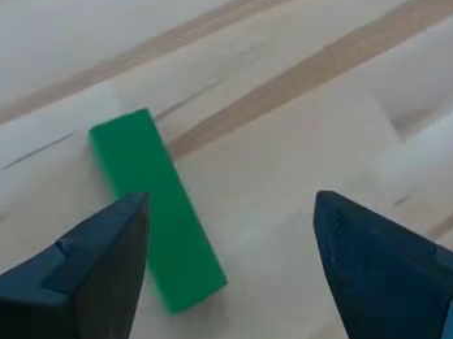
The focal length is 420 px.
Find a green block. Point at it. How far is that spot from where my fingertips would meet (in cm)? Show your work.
Where the fingertips would meet: pixel (239, 212), depth ≈ 11.0 cm
Green block: pixel (129, 148), depth ≈ 16.0 cm
Forward = object depth - fingertip depth = 16.0 - 11.0 = 5.0 cm
Right of the fingertips ≈ -3.7 cm
Down from the fingertips ≈ -1.5 cm
Straight-line distance = √(forward² + right² + down²) = √(5.0² + (-3.7)² + (-1.5)²) = 6.4 cm
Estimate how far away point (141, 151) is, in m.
0.160
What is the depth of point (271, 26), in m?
0.203
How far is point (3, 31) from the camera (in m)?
0.172
